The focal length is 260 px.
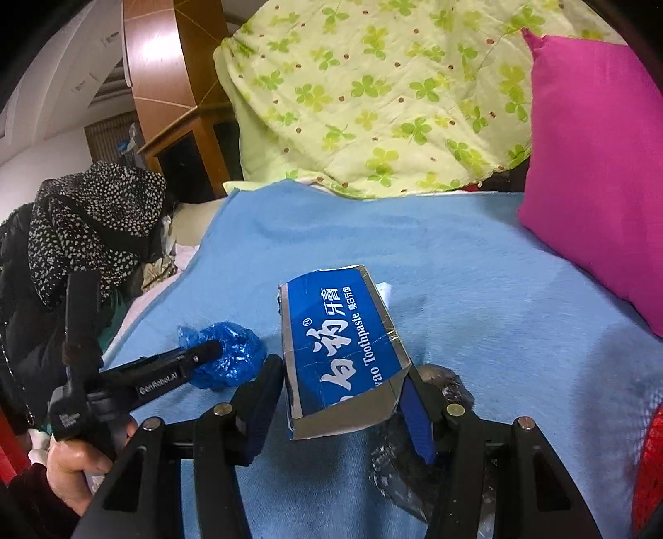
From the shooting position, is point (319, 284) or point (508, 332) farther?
point (508, 332)

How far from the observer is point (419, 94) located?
0.597 metres

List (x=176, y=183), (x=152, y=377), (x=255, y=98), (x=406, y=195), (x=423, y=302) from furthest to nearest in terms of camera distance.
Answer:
1. (x=176, y=183)
2. (x=255, y=98)
3. (x=406, y=195)
4. (x=423, y=302)
5. (x=152, y=377)

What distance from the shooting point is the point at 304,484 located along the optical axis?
0.481ft

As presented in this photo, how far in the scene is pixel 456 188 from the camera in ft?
2.014

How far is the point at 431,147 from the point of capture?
24.60 inches

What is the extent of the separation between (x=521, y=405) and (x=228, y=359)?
262mm

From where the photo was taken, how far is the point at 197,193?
880 mm

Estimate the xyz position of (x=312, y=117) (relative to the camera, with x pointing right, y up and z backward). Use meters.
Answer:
(-0.077, 0.572, -0.692)

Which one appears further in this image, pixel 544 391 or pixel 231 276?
pixel 231 276

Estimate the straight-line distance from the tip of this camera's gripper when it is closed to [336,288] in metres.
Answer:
0.040

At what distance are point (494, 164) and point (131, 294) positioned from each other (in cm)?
104.8

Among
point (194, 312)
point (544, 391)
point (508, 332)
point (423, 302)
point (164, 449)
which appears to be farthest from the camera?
point (194, 312)

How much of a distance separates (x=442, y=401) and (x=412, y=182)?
2.227ft

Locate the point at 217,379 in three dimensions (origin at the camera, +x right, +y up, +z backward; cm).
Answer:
(-11.3, -8.3, -21.5)

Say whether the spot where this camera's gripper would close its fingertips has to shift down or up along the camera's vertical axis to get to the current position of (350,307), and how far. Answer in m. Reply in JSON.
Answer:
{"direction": "up", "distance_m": 0.029}

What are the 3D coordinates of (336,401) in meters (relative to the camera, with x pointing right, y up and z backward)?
(0.000, -0.044, -0.097)

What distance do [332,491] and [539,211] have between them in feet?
1.414

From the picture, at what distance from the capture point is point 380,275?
1.057 feet

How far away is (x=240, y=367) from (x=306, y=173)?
0.721 m

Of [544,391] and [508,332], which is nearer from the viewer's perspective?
[544,391]

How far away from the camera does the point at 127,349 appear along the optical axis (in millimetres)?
334

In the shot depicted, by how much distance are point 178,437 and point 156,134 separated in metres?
1.195

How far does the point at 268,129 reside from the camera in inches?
31.55

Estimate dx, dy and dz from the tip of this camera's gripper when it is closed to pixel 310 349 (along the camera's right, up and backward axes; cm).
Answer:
(-1.3, 1.1, 1.6)

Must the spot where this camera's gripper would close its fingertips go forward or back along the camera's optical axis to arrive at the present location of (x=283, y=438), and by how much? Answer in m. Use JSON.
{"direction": "forward", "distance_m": 0.052}

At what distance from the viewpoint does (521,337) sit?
0.191 meters
